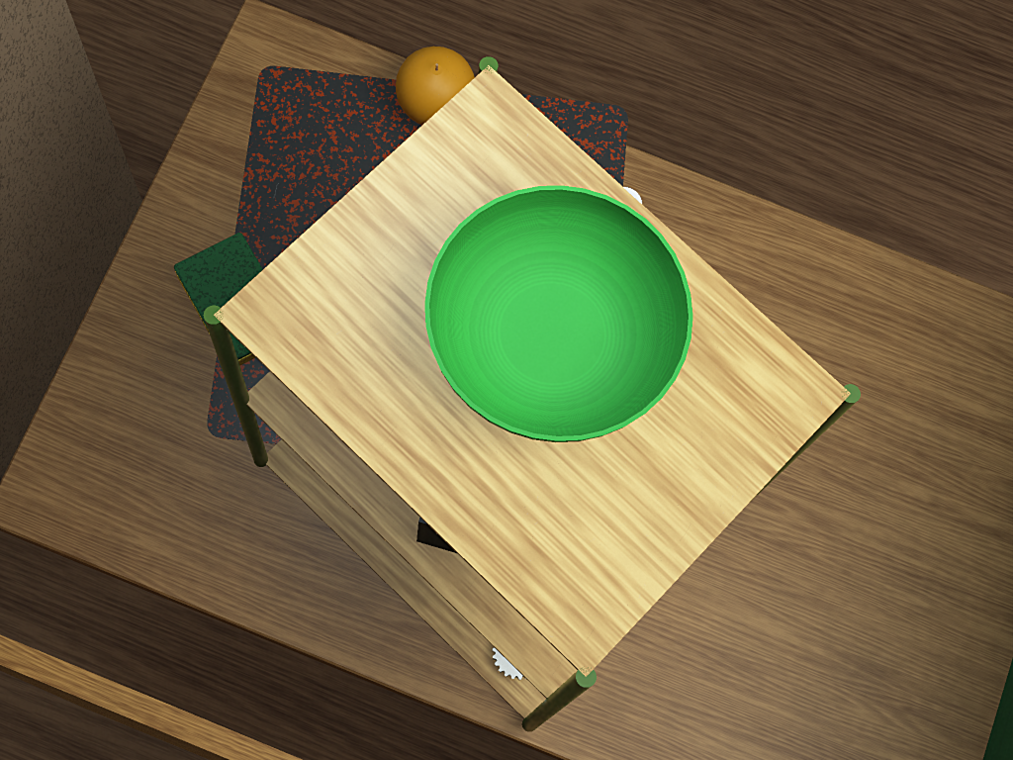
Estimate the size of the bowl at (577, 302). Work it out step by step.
Real span ≈ 17.2 cm
Opposite edges: (441, 371), (675, 254)
Apparent span = √((675 - 441)² + (371 - 254)²) = 262 px
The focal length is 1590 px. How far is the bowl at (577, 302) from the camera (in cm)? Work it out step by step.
Distance = focal length × real span / apparent span = 1590 × 17.2 / 262 = 104.4 cm
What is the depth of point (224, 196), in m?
1.53
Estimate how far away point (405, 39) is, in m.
2.49
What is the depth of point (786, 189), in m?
2.46
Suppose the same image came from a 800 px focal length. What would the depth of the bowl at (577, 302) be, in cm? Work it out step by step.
Distance = focal length × real span / apparent span = 800 × 17.2 / 262 = 52.5 cm
